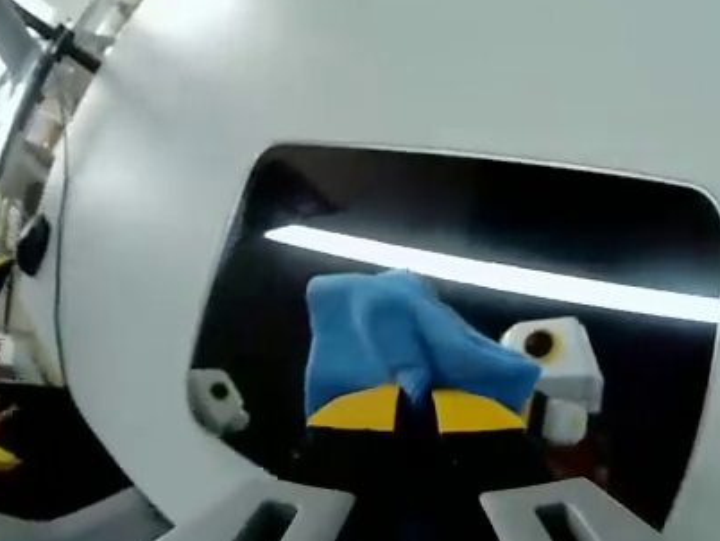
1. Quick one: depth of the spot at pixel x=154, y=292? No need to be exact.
About 9 inches.
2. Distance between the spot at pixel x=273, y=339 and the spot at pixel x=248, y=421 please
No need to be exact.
About 2 inches.
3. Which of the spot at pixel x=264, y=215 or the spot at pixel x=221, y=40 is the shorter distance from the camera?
The spot at pixel x=264, y=215.
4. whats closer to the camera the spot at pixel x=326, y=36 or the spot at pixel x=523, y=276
The spot at pixel x=523, y=276.
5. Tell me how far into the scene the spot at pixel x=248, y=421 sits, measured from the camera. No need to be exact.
About 7 inches.
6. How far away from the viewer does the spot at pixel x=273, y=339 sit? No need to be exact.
About 7 inches.
